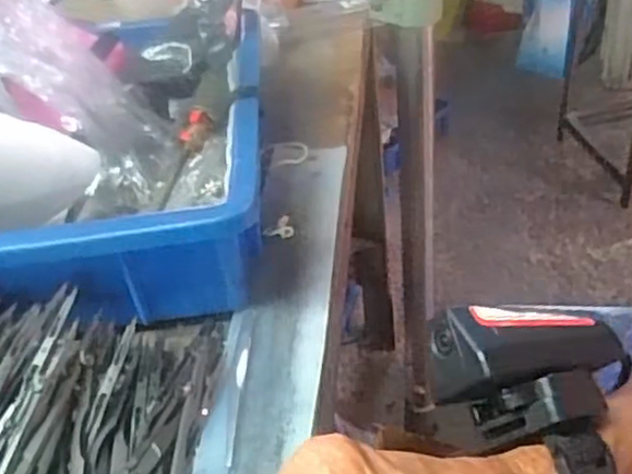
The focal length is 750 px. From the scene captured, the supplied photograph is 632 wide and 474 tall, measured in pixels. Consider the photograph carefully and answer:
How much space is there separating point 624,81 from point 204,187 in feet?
5.305

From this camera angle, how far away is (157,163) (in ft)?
1.601

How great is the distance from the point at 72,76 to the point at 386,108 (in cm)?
130.4

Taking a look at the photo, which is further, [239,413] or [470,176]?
[470,176]

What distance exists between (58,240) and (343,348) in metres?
0.914

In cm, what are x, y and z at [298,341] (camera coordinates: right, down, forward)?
(-0.9, 5.5, 39.3)

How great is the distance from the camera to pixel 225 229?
0.364 metres

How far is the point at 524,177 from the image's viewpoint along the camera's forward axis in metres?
1.624

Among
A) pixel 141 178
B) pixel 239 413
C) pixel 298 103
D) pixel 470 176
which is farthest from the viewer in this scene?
pixel 470 176

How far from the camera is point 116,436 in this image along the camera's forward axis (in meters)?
0.340

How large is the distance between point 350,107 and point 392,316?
69.4 centimetres

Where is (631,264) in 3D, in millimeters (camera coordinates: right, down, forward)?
(584, 52, 1371)

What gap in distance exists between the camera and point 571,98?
1.920 meters

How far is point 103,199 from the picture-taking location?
496mm

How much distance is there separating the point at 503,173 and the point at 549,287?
368 millimetres

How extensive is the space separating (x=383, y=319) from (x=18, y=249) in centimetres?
90.8

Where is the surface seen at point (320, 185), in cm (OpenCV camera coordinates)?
(0.3, -3.4, 50.7)

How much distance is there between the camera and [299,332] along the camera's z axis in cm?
39.9

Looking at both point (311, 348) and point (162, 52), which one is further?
point (162, 52)

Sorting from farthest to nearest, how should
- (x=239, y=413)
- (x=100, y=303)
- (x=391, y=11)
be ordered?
(x=391, y=11) → (x=100, y=303) → (x=239, y=413)

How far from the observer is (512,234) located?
149.3cm

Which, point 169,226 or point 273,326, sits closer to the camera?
point 169,226

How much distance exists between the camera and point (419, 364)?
100.6 cm
